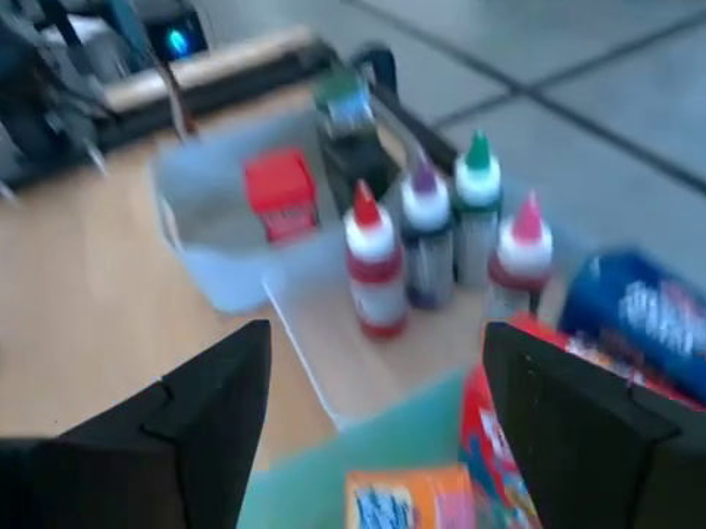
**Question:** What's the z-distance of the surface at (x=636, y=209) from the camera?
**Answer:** around 61.4 inches

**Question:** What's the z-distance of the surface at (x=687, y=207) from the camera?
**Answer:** around 60.3 inches

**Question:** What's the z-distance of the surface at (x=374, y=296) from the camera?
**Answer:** around 11.9 inches

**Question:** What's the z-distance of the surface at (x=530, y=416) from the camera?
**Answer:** around 3.4 inches

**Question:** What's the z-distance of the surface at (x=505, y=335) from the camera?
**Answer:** around 3.9 inches

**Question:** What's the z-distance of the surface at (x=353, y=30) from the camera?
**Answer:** around 110.7 inches

